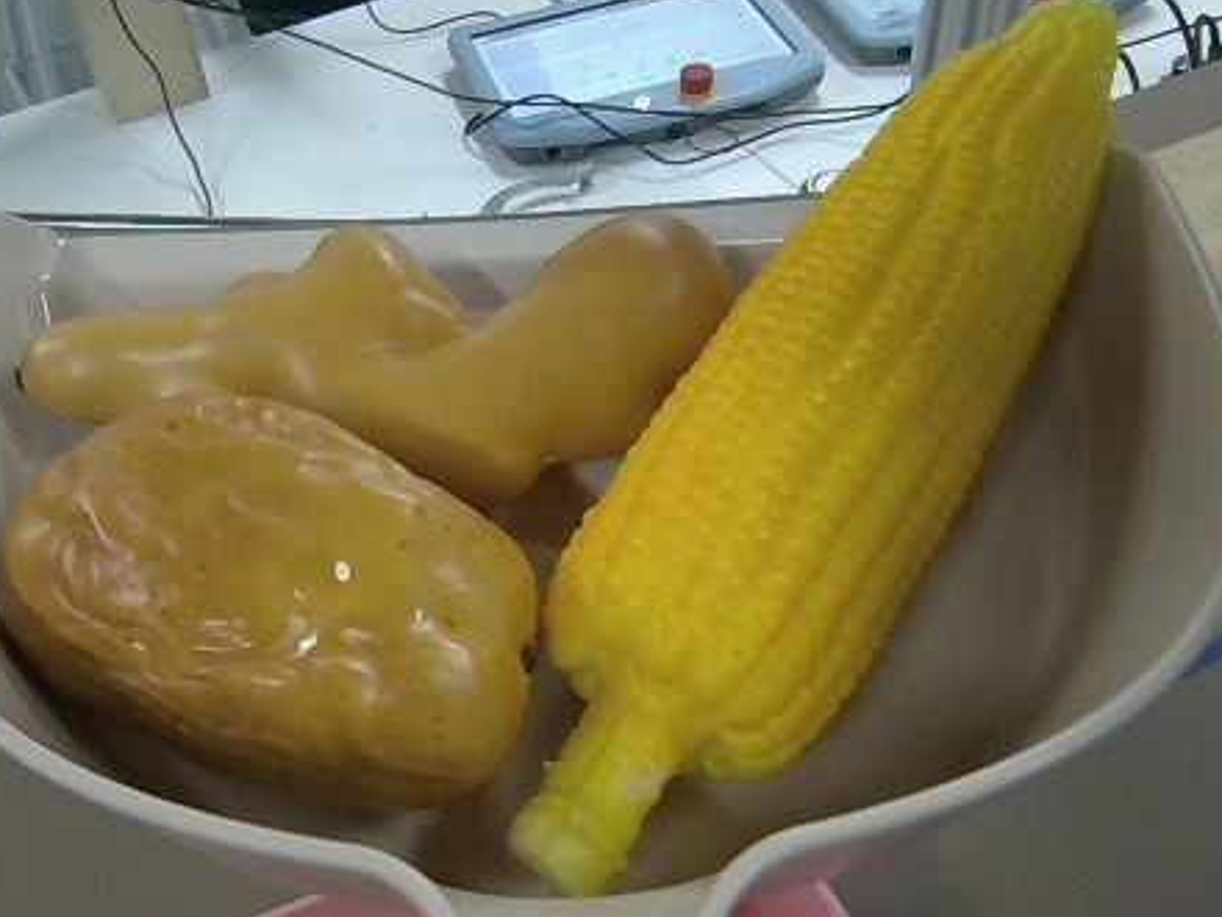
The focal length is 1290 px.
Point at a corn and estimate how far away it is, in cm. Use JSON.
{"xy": [731, 584], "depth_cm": 18.5}
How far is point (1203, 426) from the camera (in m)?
0.196
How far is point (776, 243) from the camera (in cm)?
23.1
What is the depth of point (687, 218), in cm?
23.8
